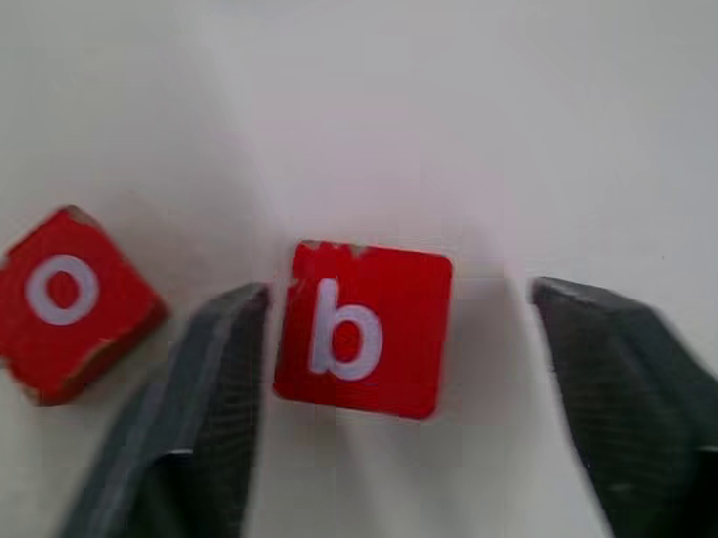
Prompt: what is distance of the spot at pixel (79, 253) to the camera
In cm, please.
Response: 9.9

Prompt: Determine the distance from the spot at pixel (504, 323) to the spot at pixel (79, 253). In cm, please.
Response: 8.8

Prompt: Where along the depth axis is the spot at pixel (223, 272), counting from the camera in cm?
Response: 11.4

